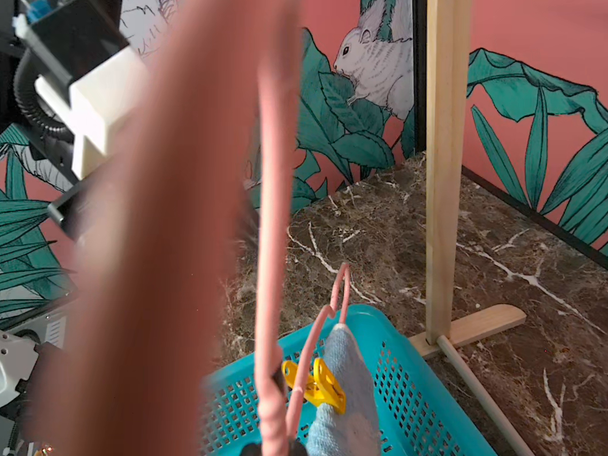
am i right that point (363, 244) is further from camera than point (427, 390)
Yes

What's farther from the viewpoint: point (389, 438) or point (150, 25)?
Point (150, 25)

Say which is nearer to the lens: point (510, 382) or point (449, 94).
Point (449, 94)

